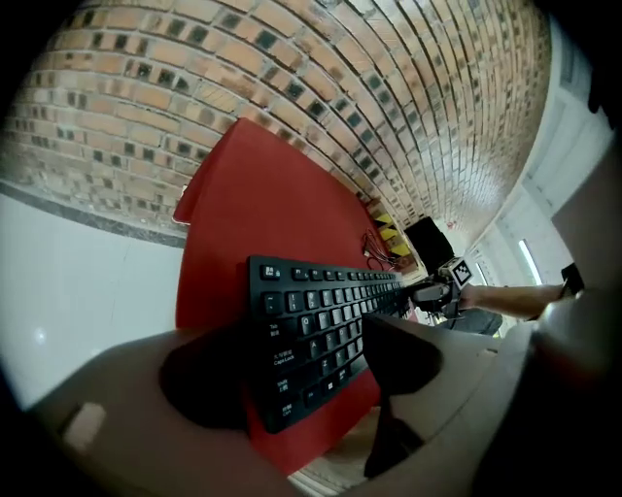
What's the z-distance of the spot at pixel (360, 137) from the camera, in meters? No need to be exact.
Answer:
It's roughly 0.42 m from the lens.
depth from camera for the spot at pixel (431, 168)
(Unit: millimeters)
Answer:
568 mm.
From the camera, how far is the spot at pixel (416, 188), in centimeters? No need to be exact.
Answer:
Roughly 69 cm.
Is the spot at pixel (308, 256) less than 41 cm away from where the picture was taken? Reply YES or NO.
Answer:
YES
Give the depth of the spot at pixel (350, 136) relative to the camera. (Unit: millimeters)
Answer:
Depth: 411 mm.
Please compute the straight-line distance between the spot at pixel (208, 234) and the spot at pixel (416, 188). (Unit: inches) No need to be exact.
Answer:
I get 37 in.
